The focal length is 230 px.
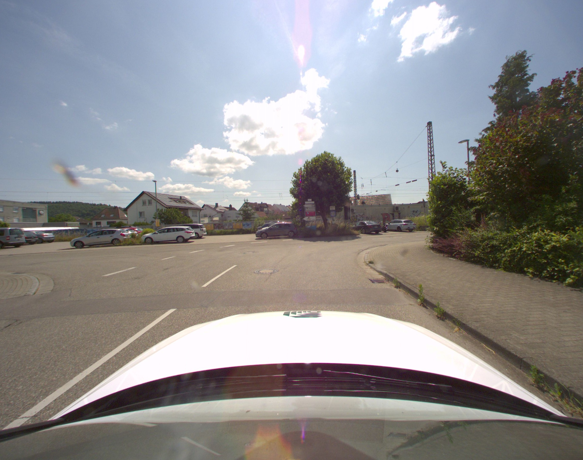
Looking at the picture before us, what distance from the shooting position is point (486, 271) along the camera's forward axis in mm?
5551

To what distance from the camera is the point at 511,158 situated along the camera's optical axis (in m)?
6.22

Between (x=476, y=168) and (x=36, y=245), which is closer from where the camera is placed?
(x=476, y=168)

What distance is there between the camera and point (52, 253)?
17.7 meters

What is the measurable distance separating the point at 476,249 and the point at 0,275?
1757 centimetres

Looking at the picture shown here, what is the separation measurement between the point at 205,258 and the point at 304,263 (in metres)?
5.58

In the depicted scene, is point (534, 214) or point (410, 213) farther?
point (410, 213)

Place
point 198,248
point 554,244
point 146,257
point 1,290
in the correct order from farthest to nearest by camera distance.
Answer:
point 198,248 > point 146,257 > point 1,290 > point 554,244

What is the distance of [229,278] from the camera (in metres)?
6.73

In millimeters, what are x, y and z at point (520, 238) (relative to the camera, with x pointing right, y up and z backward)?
(5539, -212, -5362)

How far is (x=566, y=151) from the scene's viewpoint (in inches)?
203

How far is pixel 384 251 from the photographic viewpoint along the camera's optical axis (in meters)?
11.3

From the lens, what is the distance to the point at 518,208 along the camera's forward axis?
618 centimetres

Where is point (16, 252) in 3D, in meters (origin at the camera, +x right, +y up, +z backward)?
(-22.20, -1.76, -19.35)

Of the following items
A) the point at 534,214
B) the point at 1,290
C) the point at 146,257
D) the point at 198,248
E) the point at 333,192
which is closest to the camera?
the point at 534,214

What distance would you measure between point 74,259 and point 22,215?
8512 centimetres

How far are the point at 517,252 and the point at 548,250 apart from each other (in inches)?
24.2

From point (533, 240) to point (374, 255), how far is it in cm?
565

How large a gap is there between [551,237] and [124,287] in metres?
10.4

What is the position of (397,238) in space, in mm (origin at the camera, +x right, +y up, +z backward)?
(9249, -686, -19771)

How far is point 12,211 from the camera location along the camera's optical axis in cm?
6606

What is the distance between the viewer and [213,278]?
22.5 feet
